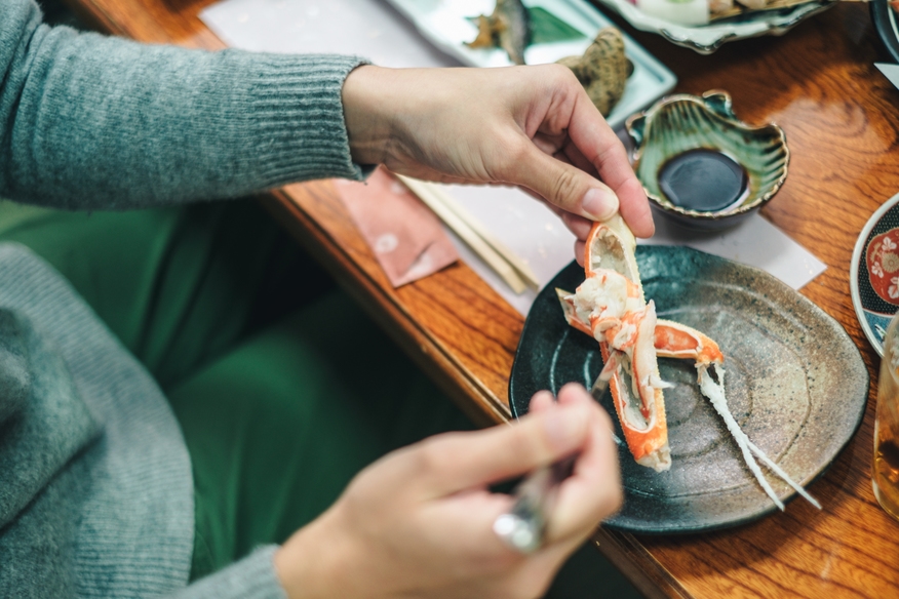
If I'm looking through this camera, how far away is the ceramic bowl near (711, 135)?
63.0 centimetres
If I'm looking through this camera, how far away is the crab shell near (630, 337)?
53.3 centimetres
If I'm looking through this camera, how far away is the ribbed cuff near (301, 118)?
58.4 centimetres
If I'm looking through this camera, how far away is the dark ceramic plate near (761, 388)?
53.3 centimetres
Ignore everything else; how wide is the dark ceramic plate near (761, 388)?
19.3 centimetres
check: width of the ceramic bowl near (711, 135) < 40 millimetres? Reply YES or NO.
NO
